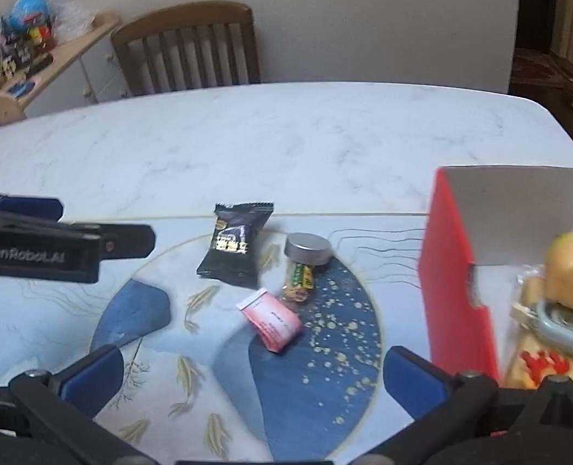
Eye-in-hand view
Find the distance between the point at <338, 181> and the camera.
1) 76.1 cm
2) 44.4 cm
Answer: 2
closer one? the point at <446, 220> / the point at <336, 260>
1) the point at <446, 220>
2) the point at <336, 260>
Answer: 1
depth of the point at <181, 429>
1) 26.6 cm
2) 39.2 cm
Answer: 1
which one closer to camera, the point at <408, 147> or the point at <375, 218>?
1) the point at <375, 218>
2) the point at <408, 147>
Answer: 1
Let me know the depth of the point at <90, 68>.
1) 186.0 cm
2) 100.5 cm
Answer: 2
